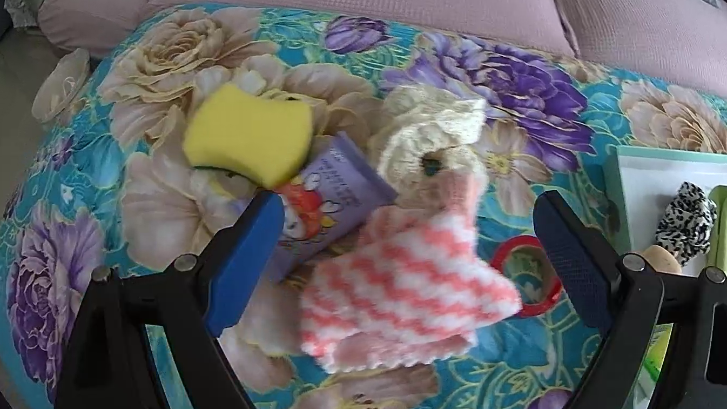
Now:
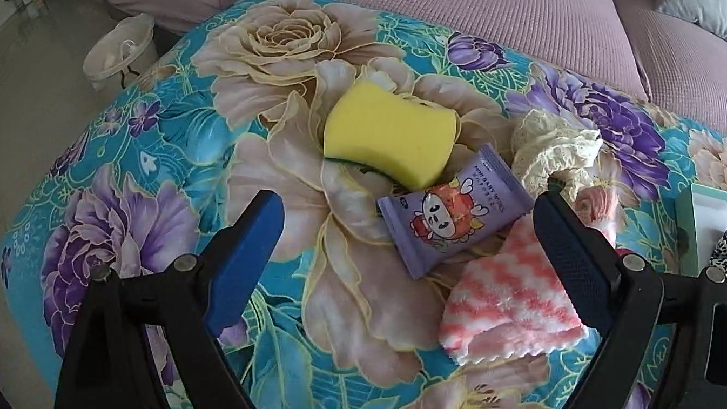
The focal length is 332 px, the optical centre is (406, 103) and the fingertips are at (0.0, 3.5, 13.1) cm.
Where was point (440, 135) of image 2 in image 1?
[293, 129]
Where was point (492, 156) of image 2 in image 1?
[345, 145]
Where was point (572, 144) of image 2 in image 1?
[434, 120]
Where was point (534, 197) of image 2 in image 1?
[402, 185]
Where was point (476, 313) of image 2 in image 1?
[324, 320]
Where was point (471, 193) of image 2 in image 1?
[318, 189]
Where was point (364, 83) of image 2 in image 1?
[227, 87]
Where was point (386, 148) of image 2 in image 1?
[240, 151]
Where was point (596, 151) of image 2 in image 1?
[476, 124]
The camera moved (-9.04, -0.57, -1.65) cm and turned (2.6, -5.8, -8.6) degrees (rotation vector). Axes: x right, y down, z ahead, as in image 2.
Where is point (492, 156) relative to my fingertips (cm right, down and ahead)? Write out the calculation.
In image 1: (345, 145)
Lens distortion: small
Corrected for the turn = (345, 145) rotated by (-2.6, 5.8, 8.6) degrees = (372, 153)
Parallax in x = 372 − 492 = -120 px
Pixels from centre = 372 − 406 = -34 px
Depth = (focal length × move right − pixels from centre × move ahead) / parallax = (332 × (-9.04) − (-34) × (-1.65)) / (-120) = (-3001.28 − 56.1) / (-120) = -3057.38 / (-120) = 25.5 cm
Right of the camera ≈ 6.8 cm
Down from the camera ≈ 4.2 cm
From the fingertips = (right, down, depth) − fingertips = (6.8, 4.2, 25.5) − (0.0, 3.5, 13.1) = (6.8, 0.7, 12.4) cm
Between the fingers? no
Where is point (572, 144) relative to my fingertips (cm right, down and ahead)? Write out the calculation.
In image 1: (434, 120)
Lens distortion: too large to triangulate
Depth ≈ 23.3 cm
Right of the camera ≈ 12.9 cm
Down from the camera ≈ 3.2 cm
From the fingertips = (right, down, depth) − fingertips = (12.9, 3.2, 23.3) − (0.0, 3.5, 13.1) = (12.9, -0.3, 10.2) cm
Between the fingers? no
